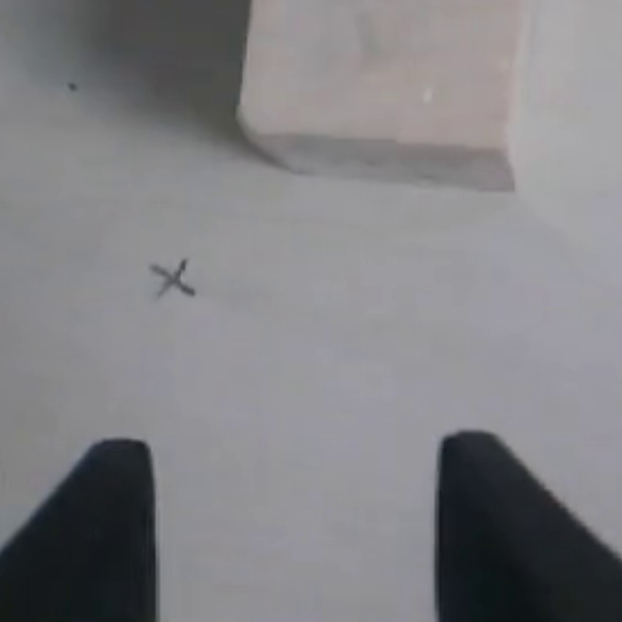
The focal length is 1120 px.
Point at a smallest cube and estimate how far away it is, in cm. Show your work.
Position in the image: (389, 17)
Edges: (253, 14), (526, 37)
Span in the image = √((526 − 253)² + (37 − 14)²) = 274 px
True span ≈ 4.0 cm
Distance from the camera = focal length × true span / span in the image = 1120 × 4.0 / 274 = 16.4 cm
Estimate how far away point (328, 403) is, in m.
0.198
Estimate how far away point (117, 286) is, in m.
0.212
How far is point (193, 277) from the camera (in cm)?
20.8
